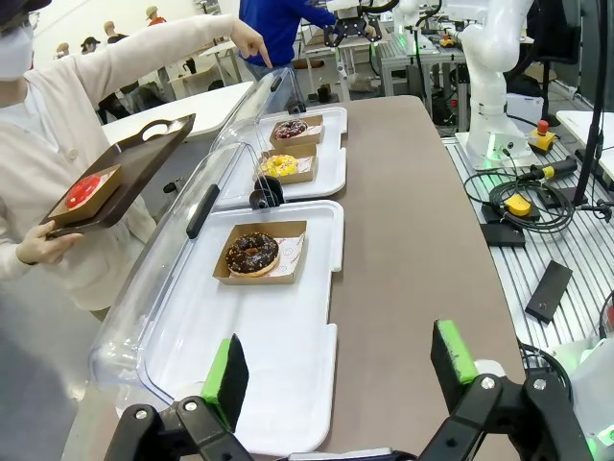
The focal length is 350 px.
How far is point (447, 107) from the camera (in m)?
2.605
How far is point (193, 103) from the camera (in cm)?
162.0
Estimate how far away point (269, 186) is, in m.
0.664
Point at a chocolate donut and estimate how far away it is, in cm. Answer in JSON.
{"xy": [252, 256], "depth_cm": 56.9}
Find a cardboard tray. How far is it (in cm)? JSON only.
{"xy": [291, 230], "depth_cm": 62.4}
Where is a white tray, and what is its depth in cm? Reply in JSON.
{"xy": [280, 321], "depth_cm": 49.5}
